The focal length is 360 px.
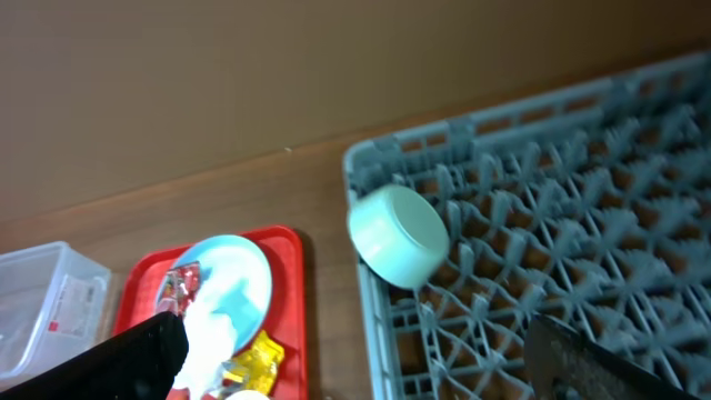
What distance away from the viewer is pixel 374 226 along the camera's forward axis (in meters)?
0.37

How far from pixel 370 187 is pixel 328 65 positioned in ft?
0.59

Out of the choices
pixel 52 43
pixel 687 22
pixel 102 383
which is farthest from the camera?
pixel 687 22

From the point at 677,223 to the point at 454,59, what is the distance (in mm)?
333

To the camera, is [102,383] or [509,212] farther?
[509,212]

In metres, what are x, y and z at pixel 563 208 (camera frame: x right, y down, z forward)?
(0.261, 0.011, 0.441)

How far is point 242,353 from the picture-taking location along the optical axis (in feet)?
1.49

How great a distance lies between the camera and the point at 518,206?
454 millimetres

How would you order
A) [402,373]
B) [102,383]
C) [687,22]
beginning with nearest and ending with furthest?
1. [102,383]
2. [402,373]
3. [687,22]

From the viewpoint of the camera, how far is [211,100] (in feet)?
1.76

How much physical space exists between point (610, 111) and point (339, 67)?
35.5 centimetres

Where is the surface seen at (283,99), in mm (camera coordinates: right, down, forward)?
(-103, -151, 547)

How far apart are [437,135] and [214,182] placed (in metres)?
0.40

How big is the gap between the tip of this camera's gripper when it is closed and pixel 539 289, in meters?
0.32

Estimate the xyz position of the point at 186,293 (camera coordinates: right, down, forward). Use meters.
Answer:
(-0.237, 0.136, 0.513)

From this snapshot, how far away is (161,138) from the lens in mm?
588

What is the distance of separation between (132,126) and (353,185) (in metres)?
0.38

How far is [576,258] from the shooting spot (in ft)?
1.35

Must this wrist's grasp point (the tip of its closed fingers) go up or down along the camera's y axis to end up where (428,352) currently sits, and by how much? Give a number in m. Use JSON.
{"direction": "down", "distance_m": 0.136}

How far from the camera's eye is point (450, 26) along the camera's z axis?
1.546ft

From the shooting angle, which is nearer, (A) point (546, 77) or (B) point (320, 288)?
(B) point (320, 288)

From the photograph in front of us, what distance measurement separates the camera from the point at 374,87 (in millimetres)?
545

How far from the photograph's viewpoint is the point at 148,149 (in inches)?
23.93

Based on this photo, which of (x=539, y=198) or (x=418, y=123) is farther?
(x=418, y=123)

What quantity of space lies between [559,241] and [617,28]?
1.109 feet

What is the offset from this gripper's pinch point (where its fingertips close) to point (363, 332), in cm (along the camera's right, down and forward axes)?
(1.5, 13.1, 35.0)

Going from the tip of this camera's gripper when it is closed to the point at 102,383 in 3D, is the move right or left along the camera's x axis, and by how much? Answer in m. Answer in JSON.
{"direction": "left", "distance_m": 0.045}
